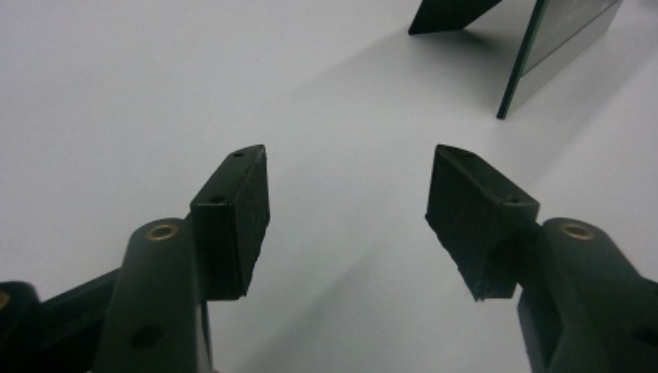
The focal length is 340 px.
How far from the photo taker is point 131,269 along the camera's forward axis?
0.06 m

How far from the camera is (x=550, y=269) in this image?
0.06 metres

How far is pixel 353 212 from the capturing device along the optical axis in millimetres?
168

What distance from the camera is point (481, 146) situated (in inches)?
7.81

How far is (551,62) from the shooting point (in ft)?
0.75

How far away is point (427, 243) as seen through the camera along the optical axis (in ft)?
0.53

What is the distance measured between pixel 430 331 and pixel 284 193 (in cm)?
9.1

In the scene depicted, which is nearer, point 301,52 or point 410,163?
point 410,163

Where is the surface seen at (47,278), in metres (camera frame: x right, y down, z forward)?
(-0.117, 0.038, 0.139)

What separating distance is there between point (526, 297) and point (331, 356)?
8.5cm

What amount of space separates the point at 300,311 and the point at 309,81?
5.62 inches

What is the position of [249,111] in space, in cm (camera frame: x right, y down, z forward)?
(-4.7, -4.5, 20.0)

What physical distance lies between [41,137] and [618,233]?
308mm

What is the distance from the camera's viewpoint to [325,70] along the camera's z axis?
0.23 metres

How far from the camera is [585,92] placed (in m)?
0.23

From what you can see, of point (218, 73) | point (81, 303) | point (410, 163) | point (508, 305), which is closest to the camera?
point (81, 303)

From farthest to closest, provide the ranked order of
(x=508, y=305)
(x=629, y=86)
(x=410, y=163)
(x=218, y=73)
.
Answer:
(x=629, y=86)
(x=218, y=73)
(x=410, y=163)
(x=508, y=305)

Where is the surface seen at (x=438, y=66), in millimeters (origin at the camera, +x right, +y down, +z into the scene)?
(77, -85, 237)

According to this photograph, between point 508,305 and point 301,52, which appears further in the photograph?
point 301,52

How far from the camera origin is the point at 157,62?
0.709 ft

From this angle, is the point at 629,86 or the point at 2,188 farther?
the point at 629,86

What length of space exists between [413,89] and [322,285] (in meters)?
0.14
